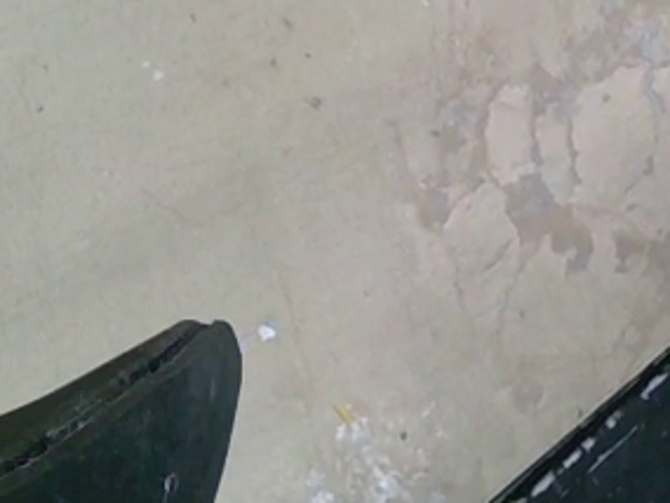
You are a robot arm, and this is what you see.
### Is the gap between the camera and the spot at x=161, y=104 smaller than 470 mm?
yes

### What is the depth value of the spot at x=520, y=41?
415 mm

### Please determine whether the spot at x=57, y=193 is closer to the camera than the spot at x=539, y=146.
yes

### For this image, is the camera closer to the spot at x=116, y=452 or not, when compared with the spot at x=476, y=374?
yes

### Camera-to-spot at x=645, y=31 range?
447 mm

